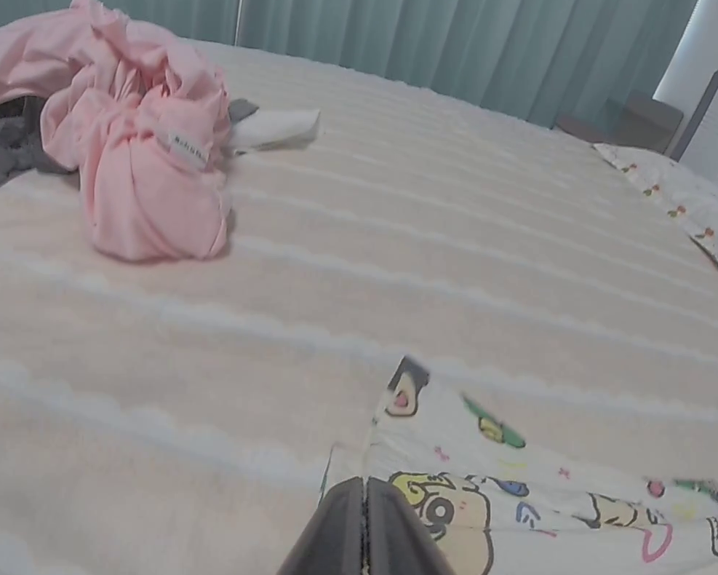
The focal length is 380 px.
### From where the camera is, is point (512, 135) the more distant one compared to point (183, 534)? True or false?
True

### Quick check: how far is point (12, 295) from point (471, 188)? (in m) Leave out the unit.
0.475

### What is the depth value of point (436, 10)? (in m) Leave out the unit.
1.110

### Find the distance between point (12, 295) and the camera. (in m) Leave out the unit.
0.182

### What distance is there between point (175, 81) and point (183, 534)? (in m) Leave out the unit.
0.302

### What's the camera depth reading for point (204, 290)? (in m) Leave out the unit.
0.225

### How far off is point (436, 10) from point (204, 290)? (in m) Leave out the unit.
1.353

